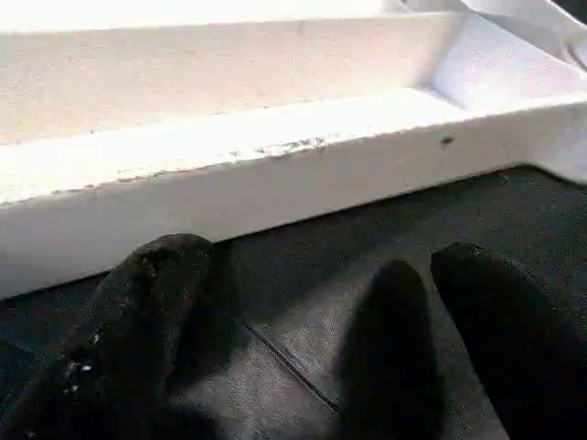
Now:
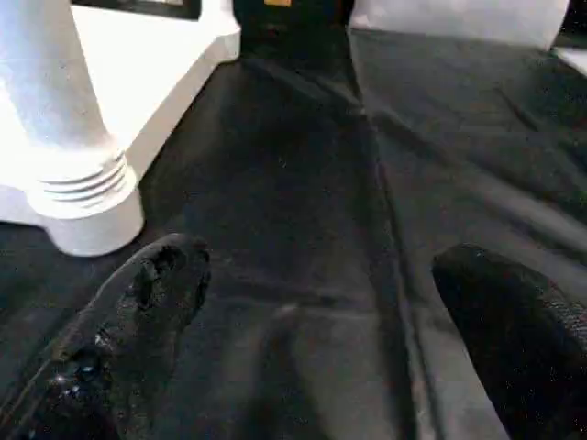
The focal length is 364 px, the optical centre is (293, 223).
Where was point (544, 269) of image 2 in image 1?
out of view
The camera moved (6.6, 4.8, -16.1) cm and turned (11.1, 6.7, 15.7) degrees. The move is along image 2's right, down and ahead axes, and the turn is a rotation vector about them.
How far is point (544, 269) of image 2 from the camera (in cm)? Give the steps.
Same point in image 1: out of view, so can't triangulate
Depth ≈ 26.9 cm
